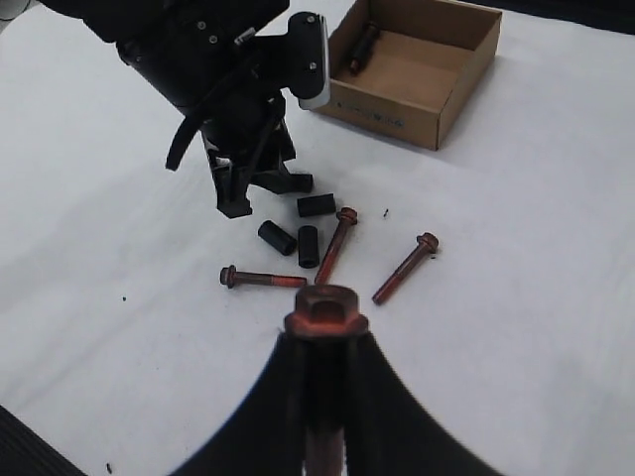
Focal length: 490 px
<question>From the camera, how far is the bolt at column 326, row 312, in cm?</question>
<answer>10.5 cm</answer>
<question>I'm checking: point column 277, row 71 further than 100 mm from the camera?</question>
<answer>yep</answer>
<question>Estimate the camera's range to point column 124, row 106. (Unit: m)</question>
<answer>0.558 m</answer>
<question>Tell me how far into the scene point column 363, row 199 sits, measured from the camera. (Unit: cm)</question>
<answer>44.7 cm</answer>
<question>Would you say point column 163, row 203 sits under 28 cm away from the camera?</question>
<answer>nope</answer>
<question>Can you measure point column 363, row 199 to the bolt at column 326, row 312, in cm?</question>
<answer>34.5 cm</answer>
